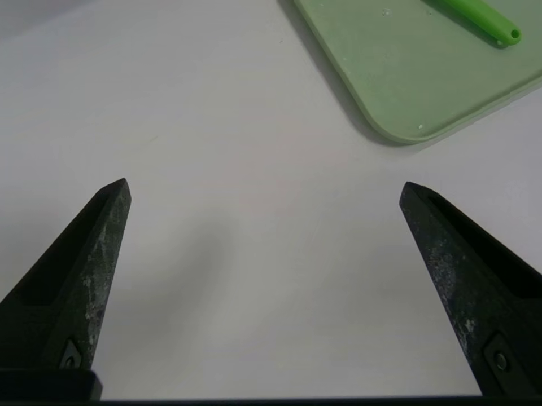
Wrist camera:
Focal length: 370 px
Operator: From this vantage point, how far off is the point at 435,239? Tell me briefly.
Robot: The depth is 10.7 cm.
Operator: Please report the distance between the lens and the point at 335,151. Tell me briefly.
Robot: Around 26.3 cm.
Operator: When you look at this photo, can you tell me which of the two, the point at 532,104 or the point at 253,356, is positioned farther away from the camera that took it? Tell me briefly.
Robot: The point at 532,104 is the farther one.
Operator: What is the direct line distance between the point at 532,104 and the point at 68,124? Tell me briefly.
Robot: Close to 33.6 cm.
Operator: What distance is the point at 427,348 from the camera at? Tell me briefly.
Robot: Maybe 24.4 cm.
